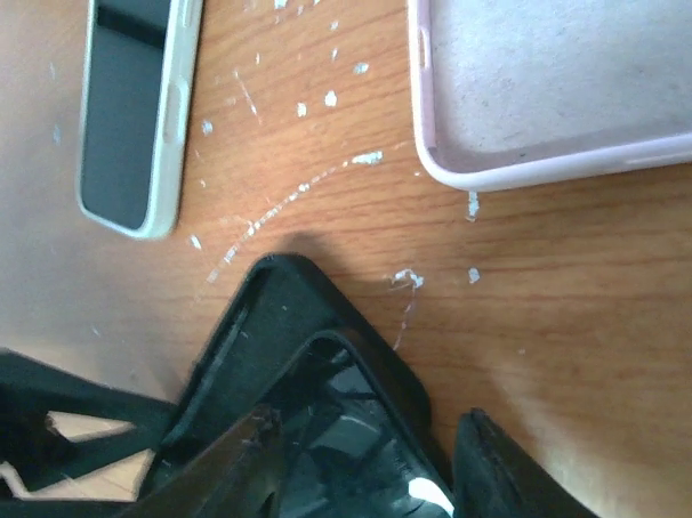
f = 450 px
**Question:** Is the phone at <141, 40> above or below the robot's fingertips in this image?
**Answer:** In the image, the phone at <141, 40> is above the robot's fingertips.

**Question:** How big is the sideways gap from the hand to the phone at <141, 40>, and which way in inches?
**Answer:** The lateral move that lines the hand up with the phone at <141, 40> is 3.7 inches to the left.

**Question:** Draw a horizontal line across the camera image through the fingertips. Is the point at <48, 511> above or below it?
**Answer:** In the camera image, the point at <48, 511> is below the fingertips.

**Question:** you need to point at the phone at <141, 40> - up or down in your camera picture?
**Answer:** For the fingers to point right at the phone at <141, 40>, the wrist-cam view says move up.

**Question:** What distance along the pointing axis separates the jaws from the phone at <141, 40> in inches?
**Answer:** The phone at <141, 40> lies ahead of the gripper tips, along the gripper axis, by 5.2 inches.

